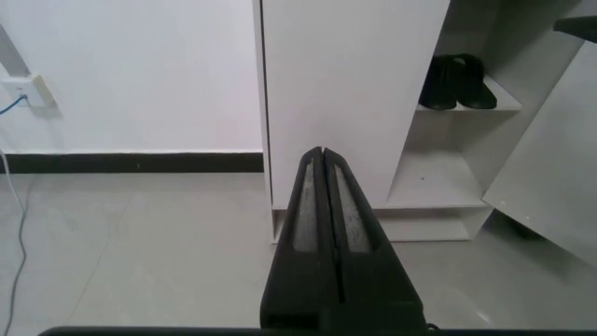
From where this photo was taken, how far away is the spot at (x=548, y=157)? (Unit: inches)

I'd estimate 17.8 in.

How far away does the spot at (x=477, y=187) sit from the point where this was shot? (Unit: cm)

59.1 cm, roughly.

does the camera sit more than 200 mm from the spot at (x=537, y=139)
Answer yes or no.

yes

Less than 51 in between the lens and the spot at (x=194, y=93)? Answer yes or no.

yes

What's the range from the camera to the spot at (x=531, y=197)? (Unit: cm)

The camera is 49.7 cm from the spot at (x=531, y=197).

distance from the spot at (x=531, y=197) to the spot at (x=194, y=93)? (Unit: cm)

That's roughly 64.9 cm.

